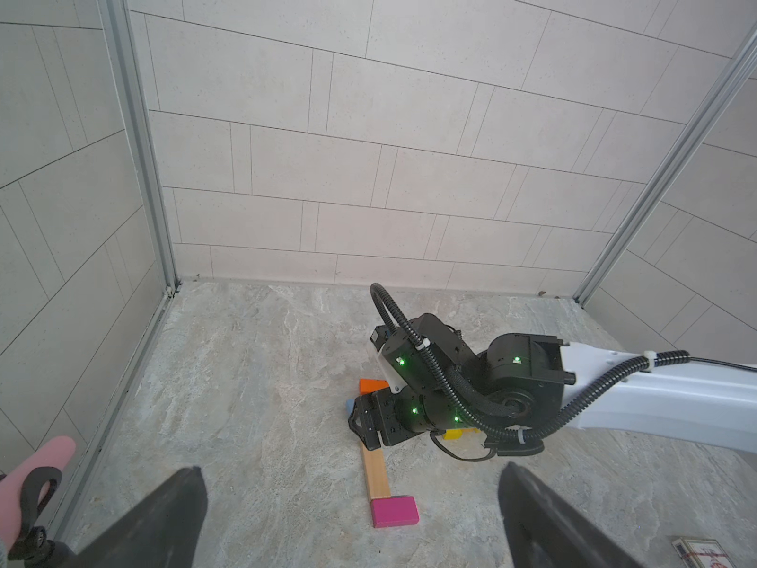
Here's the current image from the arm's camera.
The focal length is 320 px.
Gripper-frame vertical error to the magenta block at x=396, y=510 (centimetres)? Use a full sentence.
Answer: In the end effector's frame, the vertical correction needed to align with the magenta block at x=396, y=510 is 33.0 centimetres down.
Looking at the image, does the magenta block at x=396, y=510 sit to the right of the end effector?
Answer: Yep
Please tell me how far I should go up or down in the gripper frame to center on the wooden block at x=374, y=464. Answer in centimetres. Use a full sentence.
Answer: The TCP, moving up or down in the end effector's frame to center on the wooden block at x=374, y=464, needs to go 31.6 centimetres down.
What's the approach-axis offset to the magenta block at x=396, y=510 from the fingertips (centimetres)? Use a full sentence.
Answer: The magenta block at x=396, y=510 lies ahead of the gripper tips, along the gripper axis, by 19.1 centimetres.
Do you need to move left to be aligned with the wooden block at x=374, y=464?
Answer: Nope
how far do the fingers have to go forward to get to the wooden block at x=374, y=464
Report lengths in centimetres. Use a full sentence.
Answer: Projected onto the approach axis, the distance from the fingertips to the wooden block at x=374, y=464 comes to 24.3 centimetres.
